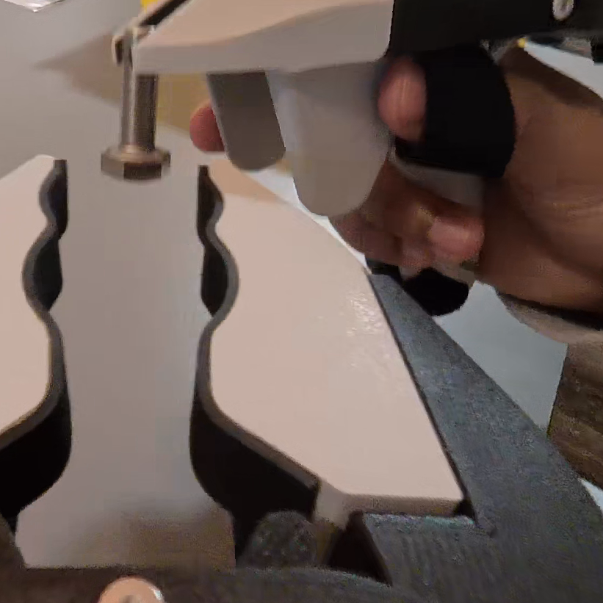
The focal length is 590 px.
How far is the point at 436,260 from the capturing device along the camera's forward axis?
0.21 meters

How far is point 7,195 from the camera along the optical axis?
101 mm

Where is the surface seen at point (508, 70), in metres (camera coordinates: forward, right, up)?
(0.173, 0.053, 0.064)

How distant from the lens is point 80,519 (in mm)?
182

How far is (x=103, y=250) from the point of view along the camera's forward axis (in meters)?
0.27

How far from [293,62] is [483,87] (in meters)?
0.05

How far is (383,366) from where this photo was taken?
8.6 cm

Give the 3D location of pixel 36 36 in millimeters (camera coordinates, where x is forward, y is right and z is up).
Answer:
(414, -209, 213)

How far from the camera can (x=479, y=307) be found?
0.30 meters

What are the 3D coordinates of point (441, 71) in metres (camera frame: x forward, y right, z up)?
(0.143, 0.030, 0.054)

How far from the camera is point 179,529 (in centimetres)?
19.0

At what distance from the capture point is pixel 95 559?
0.576 feet

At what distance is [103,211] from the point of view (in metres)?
0.28
